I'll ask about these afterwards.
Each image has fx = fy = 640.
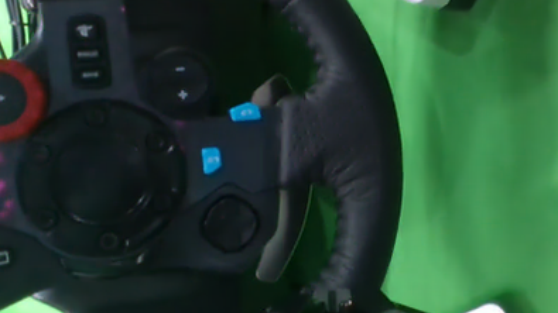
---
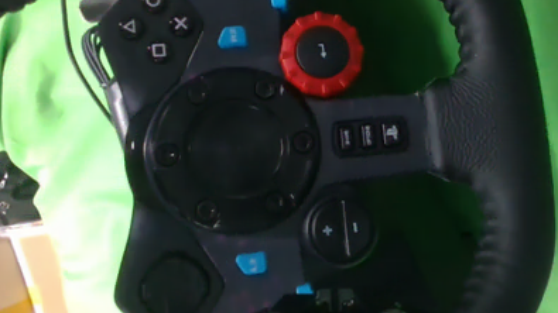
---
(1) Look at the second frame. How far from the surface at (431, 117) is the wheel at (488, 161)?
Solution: 3.0 cm.
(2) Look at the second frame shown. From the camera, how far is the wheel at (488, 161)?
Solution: 25.3 cm.
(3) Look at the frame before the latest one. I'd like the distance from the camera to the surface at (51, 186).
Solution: 28.6 cm.
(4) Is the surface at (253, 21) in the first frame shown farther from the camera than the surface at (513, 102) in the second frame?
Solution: Yes.
